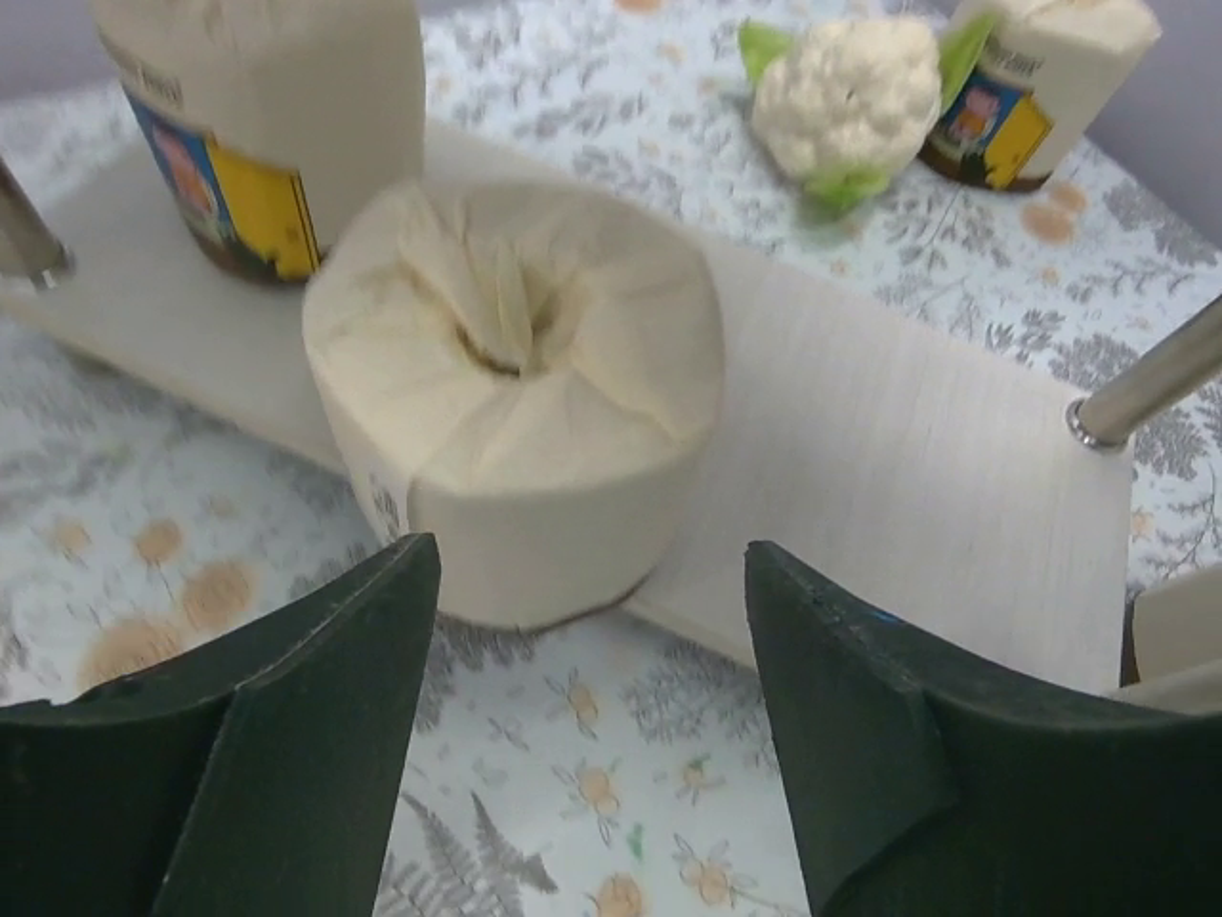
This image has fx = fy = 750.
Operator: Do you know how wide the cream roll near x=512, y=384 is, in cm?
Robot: about 10.8cm
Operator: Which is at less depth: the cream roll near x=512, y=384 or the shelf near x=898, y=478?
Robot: the cream roll
